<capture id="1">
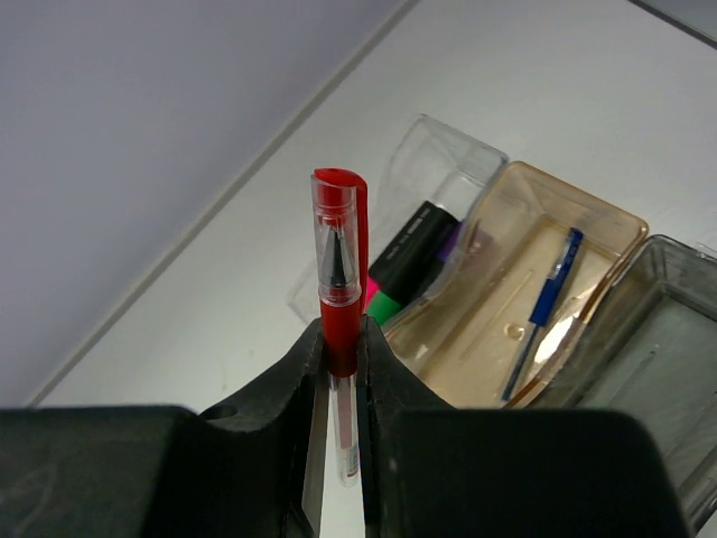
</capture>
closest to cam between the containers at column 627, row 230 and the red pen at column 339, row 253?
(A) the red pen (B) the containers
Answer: (A) the red pen
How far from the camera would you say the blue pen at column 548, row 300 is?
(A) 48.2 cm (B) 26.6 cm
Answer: (B) 26.6 cm
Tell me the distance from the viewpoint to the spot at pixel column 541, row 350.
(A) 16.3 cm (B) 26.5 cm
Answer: (B) 26.5 cm
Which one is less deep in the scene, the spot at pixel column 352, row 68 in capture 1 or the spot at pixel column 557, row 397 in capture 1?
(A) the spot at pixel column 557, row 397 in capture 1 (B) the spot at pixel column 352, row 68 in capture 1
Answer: (A) the spot at pixel column 557, row 397 in capture 1
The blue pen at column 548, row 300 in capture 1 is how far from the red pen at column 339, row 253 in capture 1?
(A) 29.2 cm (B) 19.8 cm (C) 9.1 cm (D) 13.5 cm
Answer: (B) 19.8 cm
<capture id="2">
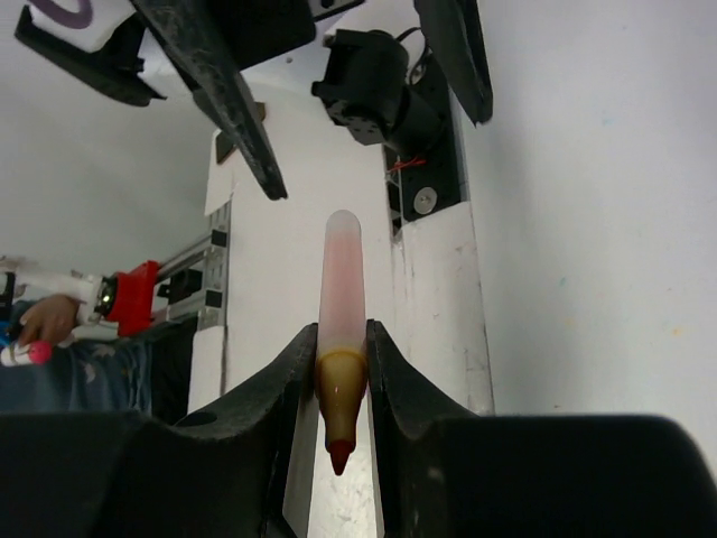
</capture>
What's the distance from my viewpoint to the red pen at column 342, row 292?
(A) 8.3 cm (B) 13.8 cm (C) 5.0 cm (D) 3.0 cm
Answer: (B) 13.8 cm
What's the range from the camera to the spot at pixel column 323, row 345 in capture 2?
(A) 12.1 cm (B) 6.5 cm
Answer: (A) 12.1 cm
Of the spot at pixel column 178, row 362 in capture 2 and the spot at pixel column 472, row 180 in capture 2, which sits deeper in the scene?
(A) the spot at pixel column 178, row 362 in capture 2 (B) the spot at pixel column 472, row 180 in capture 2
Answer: (A) the spot at pixel column 178, row 362 in capture 2
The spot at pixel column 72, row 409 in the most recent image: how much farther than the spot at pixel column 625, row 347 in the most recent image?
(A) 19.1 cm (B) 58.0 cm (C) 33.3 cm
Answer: (B) 58.0 cm
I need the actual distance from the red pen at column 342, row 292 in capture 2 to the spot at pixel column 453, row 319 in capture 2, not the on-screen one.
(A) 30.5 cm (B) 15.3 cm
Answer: (A) 30.5 cm
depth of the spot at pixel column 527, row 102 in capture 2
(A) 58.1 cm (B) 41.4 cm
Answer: (B) 41.4 cm
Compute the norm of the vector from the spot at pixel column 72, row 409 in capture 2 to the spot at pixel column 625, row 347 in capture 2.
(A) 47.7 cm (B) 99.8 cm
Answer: (B) 99.8 cm
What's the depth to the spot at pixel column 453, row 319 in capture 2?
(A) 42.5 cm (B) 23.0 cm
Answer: (A) 42.5 cm
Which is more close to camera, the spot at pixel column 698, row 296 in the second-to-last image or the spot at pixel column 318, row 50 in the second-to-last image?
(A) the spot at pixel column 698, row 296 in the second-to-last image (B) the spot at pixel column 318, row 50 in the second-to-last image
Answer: (A) the spot at pixel column 698, row 296 in the second-to-last image
